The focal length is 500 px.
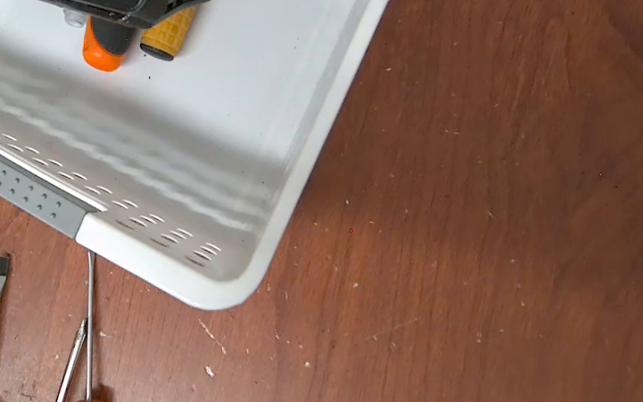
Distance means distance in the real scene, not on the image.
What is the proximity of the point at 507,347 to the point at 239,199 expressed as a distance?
0.430 ft

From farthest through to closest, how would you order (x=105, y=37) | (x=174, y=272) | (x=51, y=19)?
(x=51, y=19) > (x=105, y=37) > (x=174, y=272)

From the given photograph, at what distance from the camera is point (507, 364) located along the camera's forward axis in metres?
0.262

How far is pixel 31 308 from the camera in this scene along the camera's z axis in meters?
0.241

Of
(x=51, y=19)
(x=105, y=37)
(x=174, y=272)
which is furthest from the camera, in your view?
(x=51, y=19)

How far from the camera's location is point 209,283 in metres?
0.169

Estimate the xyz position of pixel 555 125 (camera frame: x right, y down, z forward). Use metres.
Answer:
(0.097, -0.033, 0.267)

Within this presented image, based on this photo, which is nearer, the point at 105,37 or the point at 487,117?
the point at 105,37

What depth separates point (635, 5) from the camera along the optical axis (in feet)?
0.895

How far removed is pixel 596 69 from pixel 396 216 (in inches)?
4.16

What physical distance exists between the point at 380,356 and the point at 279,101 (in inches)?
4.76

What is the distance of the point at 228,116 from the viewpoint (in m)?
0.252

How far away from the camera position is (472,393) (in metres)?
0.260

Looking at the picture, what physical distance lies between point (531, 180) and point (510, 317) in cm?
5.8

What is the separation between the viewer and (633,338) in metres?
0.268

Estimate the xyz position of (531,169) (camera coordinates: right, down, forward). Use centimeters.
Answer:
(8.7, -1.5, 26.6)

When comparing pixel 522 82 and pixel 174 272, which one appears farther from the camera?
pixel 522 82

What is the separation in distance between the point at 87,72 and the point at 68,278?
104 millimetres

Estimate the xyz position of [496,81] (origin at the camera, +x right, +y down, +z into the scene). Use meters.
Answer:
(0.075, -0.053, 0.266)

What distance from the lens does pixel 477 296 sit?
0.262 m

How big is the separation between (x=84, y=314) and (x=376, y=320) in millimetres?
143

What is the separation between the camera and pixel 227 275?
178mm
